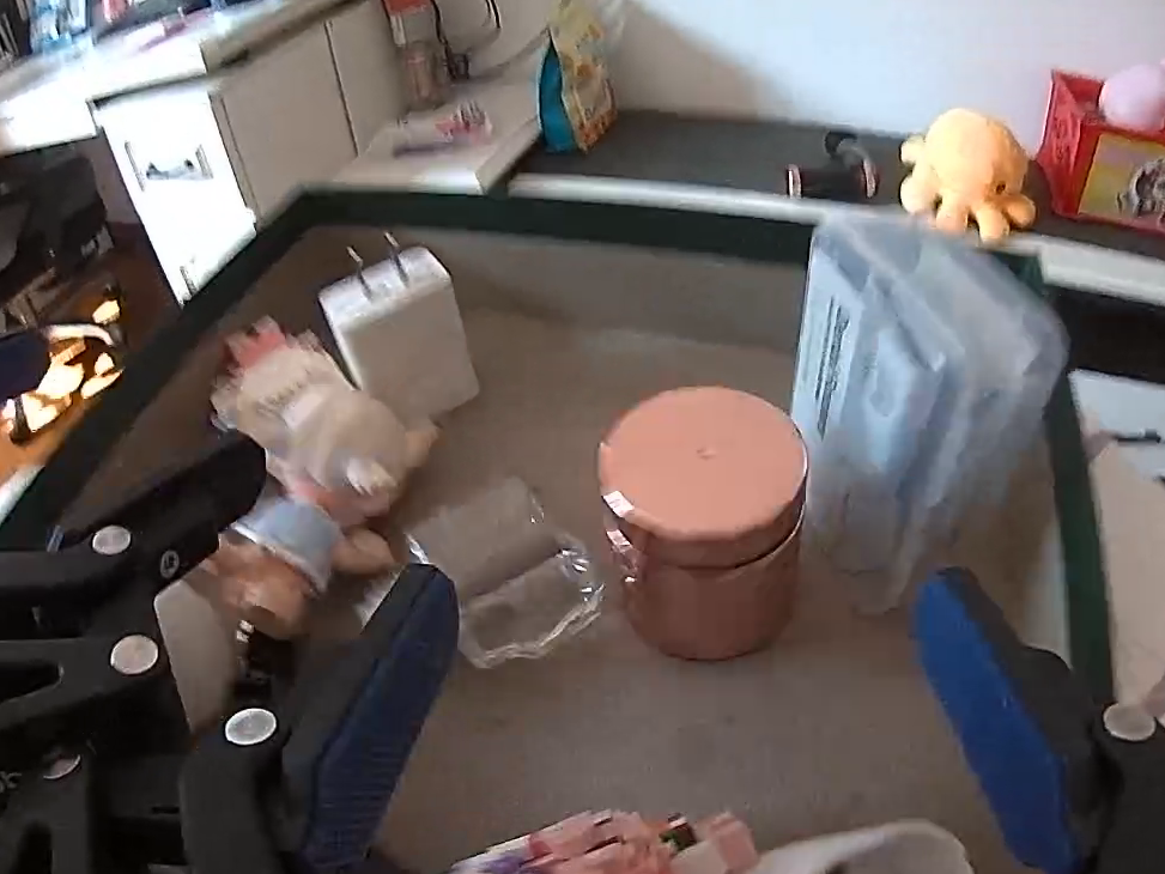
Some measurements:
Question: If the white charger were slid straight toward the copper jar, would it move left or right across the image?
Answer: Right

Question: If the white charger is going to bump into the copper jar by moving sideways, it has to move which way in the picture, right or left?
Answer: Right

